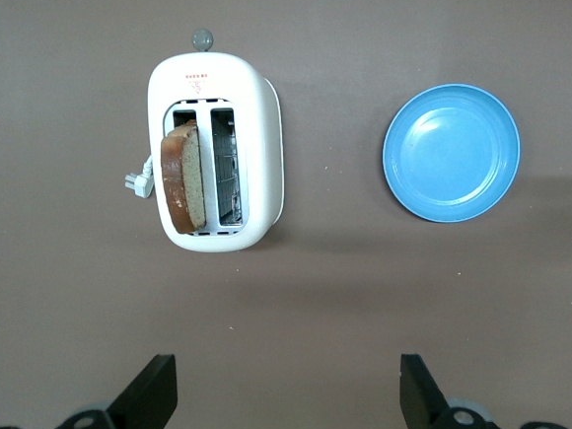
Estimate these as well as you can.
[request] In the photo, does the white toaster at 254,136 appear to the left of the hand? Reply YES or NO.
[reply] YES
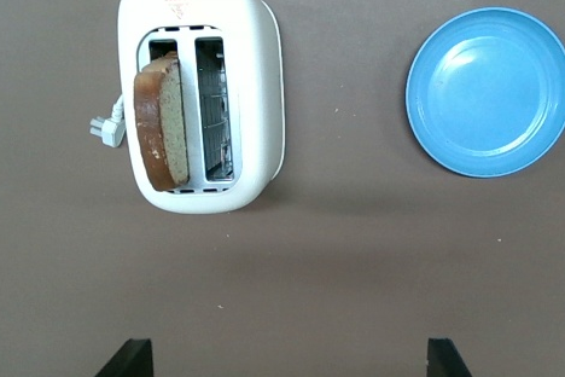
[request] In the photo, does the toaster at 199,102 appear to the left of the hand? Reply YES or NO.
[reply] YES
